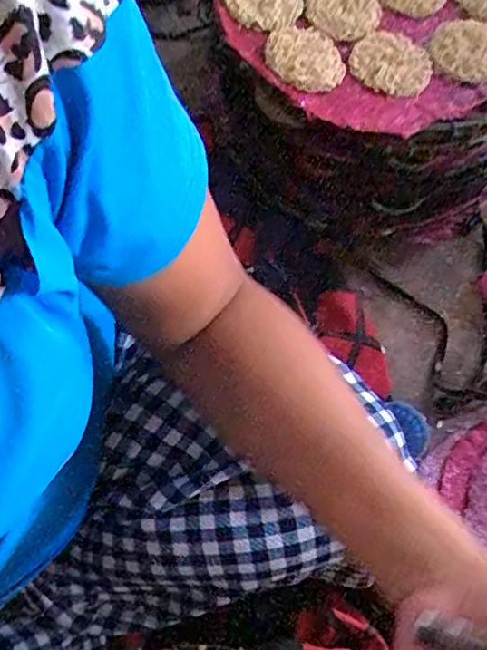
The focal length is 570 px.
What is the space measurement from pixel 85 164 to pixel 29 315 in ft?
0.210

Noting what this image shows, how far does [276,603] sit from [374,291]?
0.345 meters

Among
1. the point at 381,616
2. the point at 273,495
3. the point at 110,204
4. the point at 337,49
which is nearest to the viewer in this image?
the point at 110,204

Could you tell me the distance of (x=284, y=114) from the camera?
1.752 feet

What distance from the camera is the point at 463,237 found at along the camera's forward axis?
66.5 cm

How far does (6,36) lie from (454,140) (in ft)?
1.544

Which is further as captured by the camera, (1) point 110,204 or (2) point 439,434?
(2) point 439,434

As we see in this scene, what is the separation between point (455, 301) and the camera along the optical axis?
0.668m

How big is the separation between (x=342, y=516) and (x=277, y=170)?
0.388 m

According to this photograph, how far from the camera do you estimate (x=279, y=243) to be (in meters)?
0.666

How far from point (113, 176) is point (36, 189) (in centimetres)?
3.7

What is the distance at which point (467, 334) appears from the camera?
0.647 m

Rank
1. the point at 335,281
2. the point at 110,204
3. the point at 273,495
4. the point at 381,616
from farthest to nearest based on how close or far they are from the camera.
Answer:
the point at 335,281, the point at 381,616, the point at 273,495, the point at 110,204

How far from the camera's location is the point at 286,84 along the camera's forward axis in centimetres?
52.8

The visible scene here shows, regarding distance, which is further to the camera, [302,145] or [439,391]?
[439,391]

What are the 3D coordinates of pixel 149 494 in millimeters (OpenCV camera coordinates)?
(-68, 122, 401)

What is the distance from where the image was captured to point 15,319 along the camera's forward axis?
228mm

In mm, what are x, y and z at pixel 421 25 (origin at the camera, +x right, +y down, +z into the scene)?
(176, -295, 601)

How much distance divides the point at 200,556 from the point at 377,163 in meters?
0.377

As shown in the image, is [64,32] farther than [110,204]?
No

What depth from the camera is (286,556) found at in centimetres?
38.8

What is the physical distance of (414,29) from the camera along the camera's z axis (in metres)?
0.602

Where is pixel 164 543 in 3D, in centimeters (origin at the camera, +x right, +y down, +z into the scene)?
(-5.6, 15.6, 39.6)
